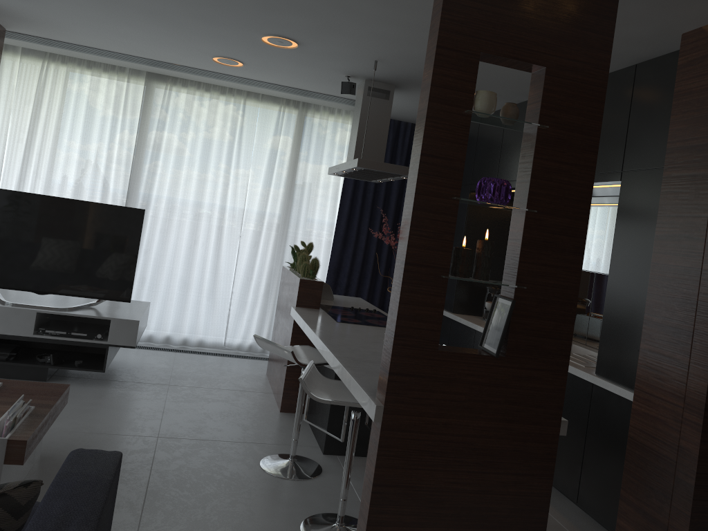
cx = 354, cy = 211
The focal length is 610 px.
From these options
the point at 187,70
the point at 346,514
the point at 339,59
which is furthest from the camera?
the point at 187,70

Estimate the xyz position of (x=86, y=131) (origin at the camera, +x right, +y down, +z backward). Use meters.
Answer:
(-2.49, -0.74, -5.67)

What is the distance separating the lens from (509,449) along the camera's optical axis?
2320 mm

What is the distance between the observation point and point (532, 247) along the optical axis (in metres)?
2.34

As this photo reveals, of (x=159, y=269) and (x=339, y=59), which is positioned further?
(x=159, y=269)

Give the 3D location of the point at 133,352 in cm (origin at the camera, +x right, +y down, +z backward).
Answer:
(-195, 126, -542)

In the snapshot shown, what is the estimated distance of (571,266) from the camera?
2376 millimetres

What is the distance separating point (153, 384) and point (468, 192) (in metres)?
3.07

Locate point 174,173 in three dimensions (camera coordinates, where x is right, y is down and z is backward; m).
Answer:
(-1.72, -0.36, -5.84)

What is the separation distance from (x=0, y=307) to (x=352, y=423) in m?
2.78

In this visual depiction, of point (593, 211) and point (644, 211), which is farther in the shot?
point (593, 211)

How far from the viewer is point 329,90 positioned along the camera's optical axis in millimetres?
5383

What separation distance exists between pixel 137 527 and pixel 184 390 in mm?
1997

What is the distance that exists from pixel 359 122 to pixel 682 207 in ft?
8.38

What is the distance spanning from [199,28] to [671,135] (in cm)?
294

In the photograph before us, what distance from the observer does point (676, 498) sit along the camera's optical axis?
102 inches

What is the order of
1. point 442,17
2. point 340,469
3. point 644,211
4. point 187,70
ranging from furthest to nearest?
point 187,70 > point 340,469 > point 644,211 > point 442,17

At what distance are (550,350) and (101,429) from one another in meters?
2.64

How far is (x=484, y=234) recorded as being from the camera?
2.34 metres

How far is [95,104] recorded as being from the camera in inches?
225

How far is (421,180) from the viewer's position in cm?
223

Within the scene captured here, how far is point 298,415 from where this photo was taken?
3.43 m

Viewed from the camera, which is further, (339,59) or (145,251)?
(145,251)
